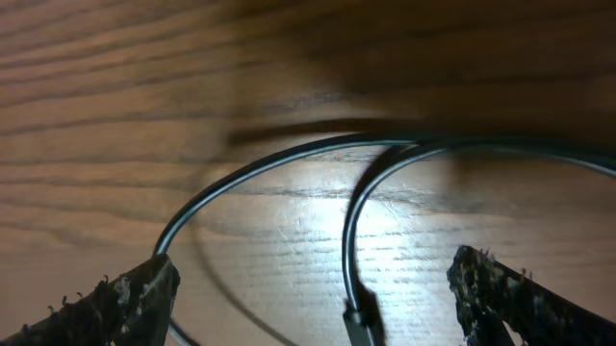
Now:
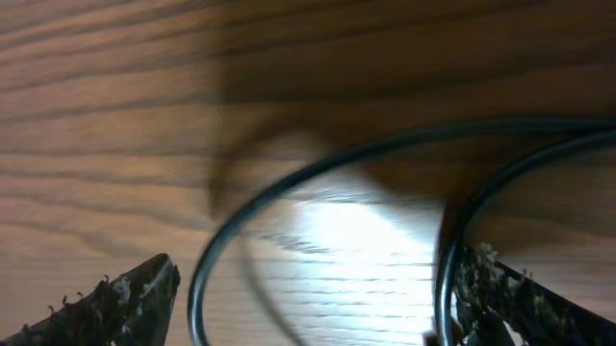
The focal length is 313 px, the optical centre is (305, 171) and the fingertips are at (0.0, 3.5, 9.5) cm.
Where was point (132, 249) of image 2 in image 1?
[96, 240]
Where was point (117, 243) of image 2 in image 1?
[83, 236]
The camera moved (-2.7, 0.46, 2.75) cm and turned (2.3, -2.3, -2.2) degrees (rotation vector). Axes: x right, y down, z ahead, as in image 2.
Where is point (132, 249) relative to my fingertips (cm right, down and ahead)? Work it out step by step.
Match in image 1: (96, 240)
Lens distortion: small
Corrected for the turn = (96, 240) rotated by (-2.3, 2.3, 2.2) degrees = (109, 244)
Disparity in x = 109 - 132 = -23 px
Pixels from centre = 109 - 305 = -196 px
Depth = (focal length * move right - pixels from centre * move ahead) / disparity = (313 * (-2.7) - (-196) * 2.75) / (-23) = (-845.1 - (-539)) / (-23) = -306.1 / (-23) = 13.3 cm
Right of the camera = (x - centre x) * depth / focal length = (132 - 305) * 13.3 / 313 = -7.4 cm
Down from the camera = (y - centre y) * depth / focal length = (249 - 171) * 13.3 / 313 = 3.3 cm
From the fingertips = (right, down, depth) - fingertips = (-7.4, 3.3, 13.3) - (0.0, 3.5, 9.5) = (-7.4, -0.2, 3.8) cm
Between the fingers? no
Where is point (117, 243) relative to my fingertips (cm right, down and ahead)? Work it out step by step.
Match in image 1: (83, 236)
Lens distortion: small, but the point shifts too little to triangulate reliably
Depth by eye ~ 13.4 cm
Right of the camera = (x - centre x) * depth / focal length = (117 - 305) * 13.4 / 313 = -8.0 cm
Down from the camera = (y - centre y) * depth / focal length = (243 - 171) * 13.4 / 313 = 3.1 cm
From the fingertips = (right, down, depth) - fingertips = (-8.0, 3.1, 13.4) - (0.0, 3.5, 9.5) = (-8.0, -0.4, 3.9) cm
Between the fingers? no
